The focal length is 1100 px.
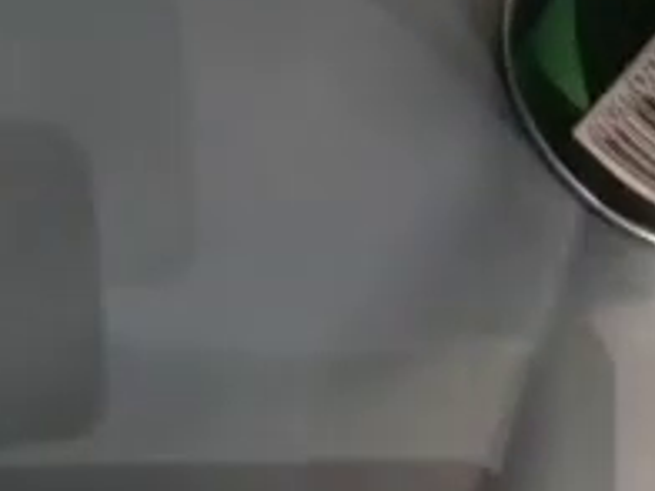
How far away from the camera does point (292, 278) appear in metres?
0.154

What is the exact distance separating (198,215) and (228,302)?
0.013 metres

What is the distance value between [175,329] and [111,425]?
0.016 m

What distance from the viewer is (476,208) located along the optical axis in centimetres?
16.1

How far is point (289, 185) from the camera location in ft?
0.522

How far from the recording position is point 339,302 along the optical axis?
0.154m

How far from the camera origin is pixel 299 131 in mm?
162

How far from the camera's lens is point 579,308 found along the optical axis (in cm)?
15.8

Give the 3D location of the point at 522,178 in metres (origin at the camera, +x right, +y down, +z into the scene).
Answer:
(0.029, -0.010, 0.164)

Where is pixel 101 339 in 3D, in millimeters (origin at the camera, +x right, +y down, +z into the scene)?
(-30, 13, 148)

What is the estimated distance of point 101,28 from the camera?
16.4 cm

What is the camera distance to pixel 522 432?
0.495ft

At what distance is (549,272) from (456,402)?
24 millimetres

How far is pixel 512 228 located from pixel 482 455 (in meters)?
0.034

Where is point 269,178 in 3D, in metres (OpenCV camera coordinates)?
(-0.008, -0.010, 0.159)

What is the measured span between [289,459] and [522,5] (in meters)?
0.074

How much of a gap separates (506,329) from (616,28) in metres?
0.045

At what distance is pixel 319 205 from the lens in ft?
0.520
